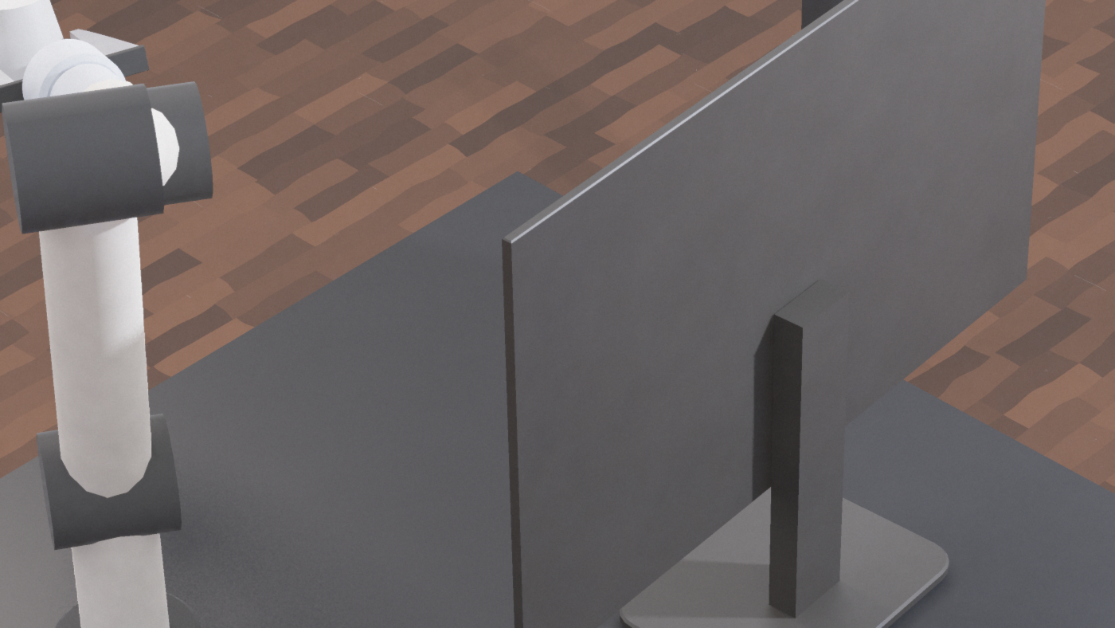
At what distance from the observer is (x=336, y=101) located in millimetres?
4534

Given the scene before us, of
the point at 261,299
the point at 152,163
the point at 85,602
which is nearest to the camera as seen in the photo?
the point at 152,163

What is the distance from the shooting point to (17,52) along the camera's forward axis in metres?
2.92

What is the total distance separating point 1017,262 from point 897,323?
164 mm

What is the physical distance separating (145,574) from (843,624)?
1.701ft

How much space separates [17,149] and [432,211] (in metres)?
1.98

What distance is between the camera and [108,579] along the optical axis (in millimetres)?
2732

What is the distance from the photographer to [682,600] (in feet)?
9.38

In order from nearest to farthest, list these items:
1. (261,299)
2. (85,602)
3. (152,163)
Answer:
(152,163)
(85,602)
(261,299)

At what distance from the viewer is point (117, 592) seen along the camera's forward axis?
2.74m

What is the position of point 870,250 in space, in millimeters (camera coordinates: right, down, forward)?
(227, -46, 2772)

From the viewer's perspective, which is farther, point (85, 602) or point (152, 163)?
point (85, 602)

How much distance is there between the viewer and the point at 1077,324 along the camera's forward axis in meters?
4.16

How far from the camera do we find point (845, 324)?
2.73 meters

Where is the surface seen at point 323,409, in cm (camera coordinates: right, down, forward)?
(-18.8, 7.6, 307.0)

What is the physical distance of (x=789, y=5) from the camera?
4.69 m

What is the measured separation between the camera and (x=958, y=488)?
2.98 m

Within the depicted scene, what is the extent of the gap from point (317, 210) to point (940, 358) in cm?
74.6

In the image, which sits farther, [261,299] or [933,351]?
[261,299]

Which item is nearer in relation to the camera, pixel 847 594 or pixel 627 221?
pixel 627 221

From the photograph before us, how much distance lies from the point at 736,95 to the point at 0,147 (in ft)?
6.81

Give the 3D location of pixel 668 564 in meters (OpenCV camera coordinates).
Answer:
(0.079, 0.178, 2.714)

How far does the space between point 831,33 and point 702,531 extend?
0.38 meters
